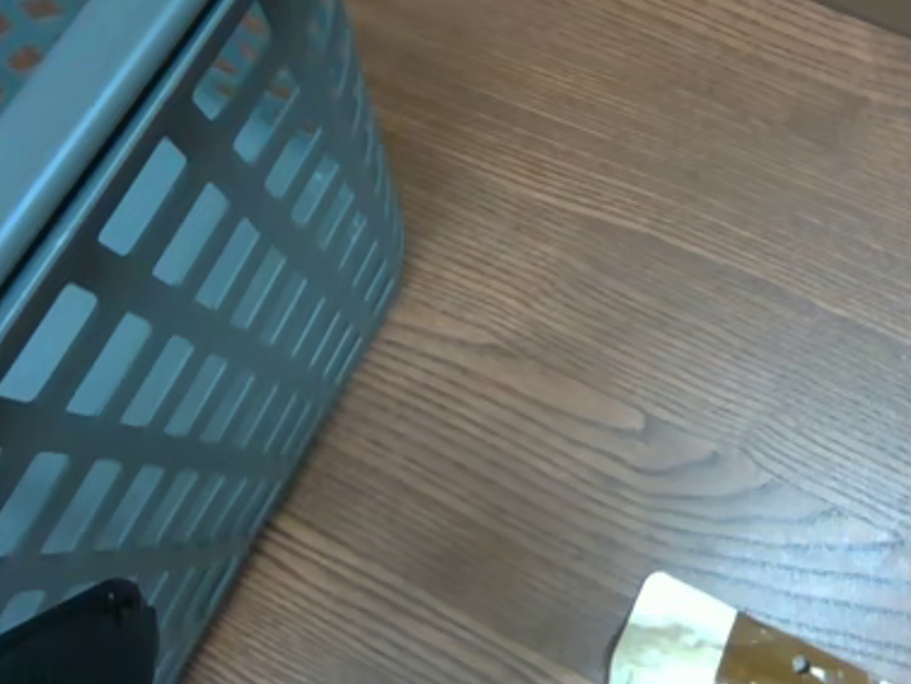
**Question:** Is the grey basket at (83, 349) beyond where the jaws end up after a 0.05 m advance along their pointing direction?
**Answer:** Yes

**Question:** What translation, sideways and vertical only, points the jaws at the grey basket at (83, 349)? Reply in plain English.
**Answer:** You'd go 0.100 m left and 0.000 m up.

